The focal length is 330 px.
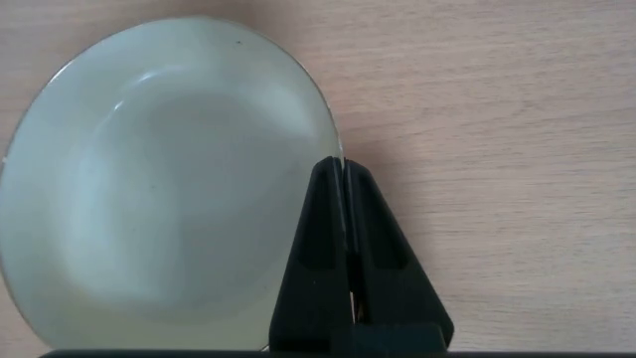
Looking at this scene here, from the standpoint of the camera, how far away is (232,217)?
5.98 inches

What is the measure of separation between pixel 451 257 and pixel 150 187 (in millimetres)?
142

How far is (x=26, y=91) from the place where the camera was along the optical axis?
0.170 m

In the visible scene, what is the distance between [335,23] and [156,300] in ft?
0.525

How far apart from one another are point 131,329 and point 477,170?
0.543ft

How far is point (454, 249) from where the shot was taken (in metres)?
0.133

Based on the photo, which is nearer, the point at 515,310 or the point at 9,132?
the point at 515,310

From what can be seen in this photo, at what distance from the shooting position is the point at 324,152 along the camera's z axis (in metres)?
0.139

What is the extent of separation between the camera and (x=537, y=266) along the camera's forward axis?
0.422ft

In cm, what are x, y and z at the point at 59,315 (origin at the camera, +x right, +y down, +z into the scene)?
(-10.6, 5.7, 13.1)

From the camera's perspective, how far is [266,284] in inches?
5.68

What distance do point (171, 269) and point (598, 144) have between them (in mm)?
200

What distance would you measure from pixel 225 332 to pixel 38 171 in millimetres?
111

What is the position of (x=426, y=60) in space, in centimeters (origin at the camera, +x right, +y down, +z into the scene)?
(5.3, -5.7, 15.4)

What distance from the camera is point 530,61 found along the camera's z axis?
0.491 feet

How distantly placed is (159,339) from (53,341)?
38 millimetres

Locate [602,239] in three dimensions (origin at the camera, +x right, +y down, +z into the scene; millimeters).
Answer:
(116, 25, 129)

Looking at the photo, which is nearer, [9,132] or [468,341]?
[468,341]

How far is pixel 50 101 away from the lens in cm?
14.4

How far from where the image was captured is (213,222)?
0.502 feet
